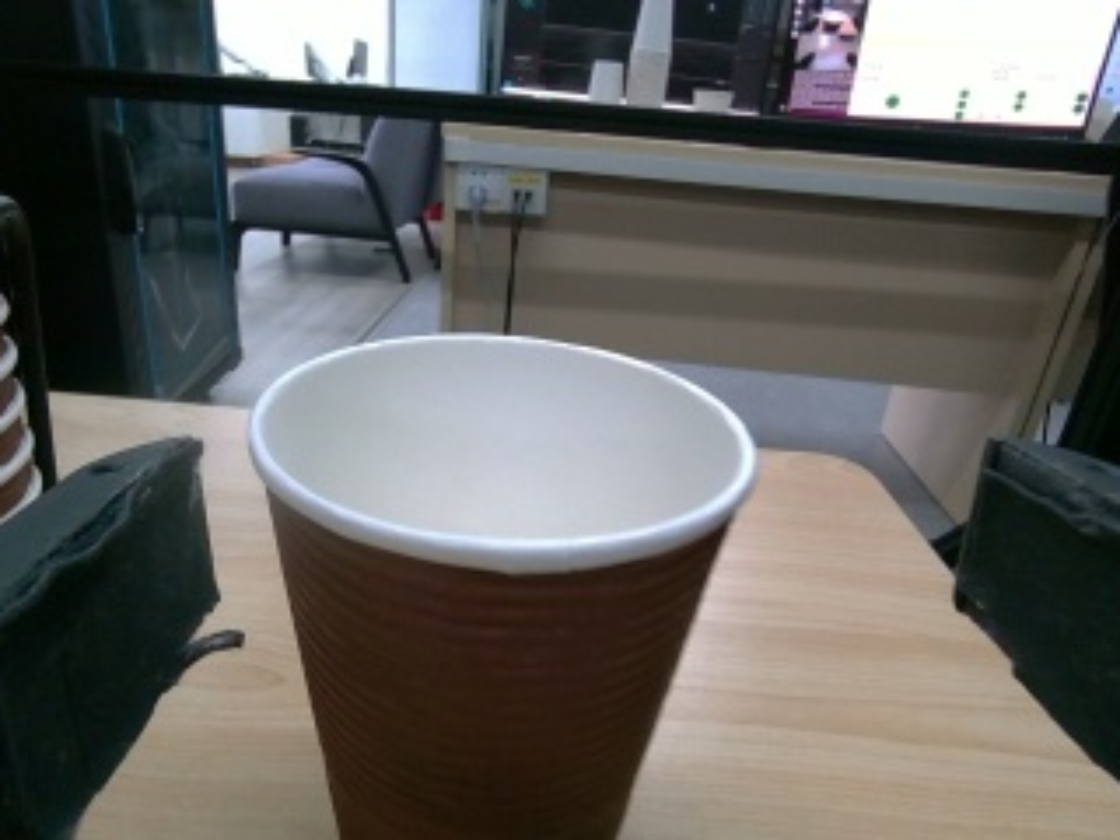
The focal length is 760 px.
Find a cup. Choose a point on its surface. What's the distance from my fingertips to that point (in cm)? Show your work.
Where the fingertips would meet: at (579, 463), depth ≈ 11.2 cm
Cup: at (498, 593), depth ≈ 10.1 cm
Ahead = object depth - fingertip depth = 10.1 - 11.2 = -1.1 cm
Right of the fingertips ≈ -1.2 cm
Down from the fingertips ≈ 1.7 cm
Distance = sqrt(ahead^2 + right^2 + down^2) = sqrt((-1.1)^2 + (-1.2)^2 + 1.7^2) = 2.4 cm
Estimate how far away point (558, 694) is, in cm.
11.3
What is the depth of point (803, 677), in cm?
23.9
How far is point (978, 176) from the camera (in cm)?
134.5
